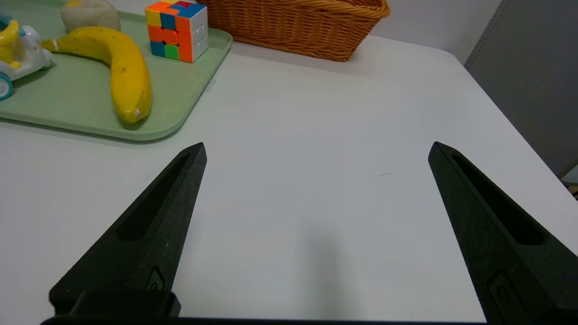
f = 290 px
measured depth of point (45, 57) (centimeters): 30.0
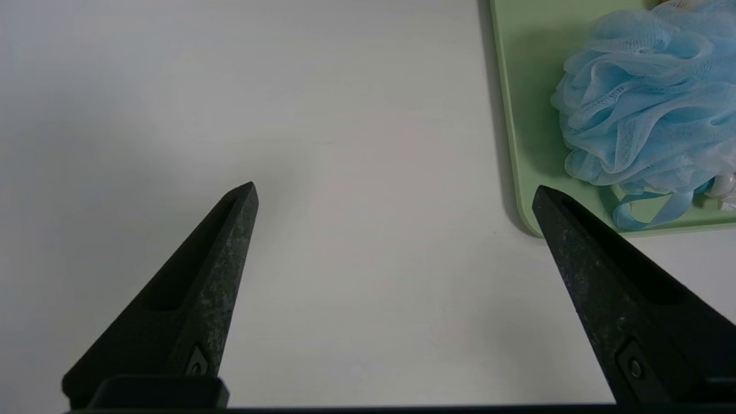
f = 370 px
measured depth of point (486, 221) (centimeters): 30.2
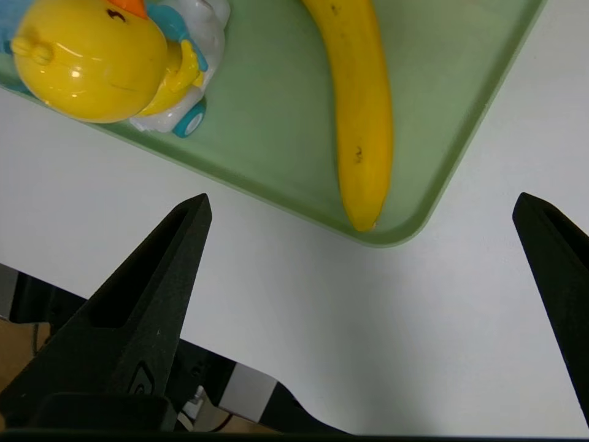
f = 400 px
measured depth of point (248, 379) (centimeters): 33.1
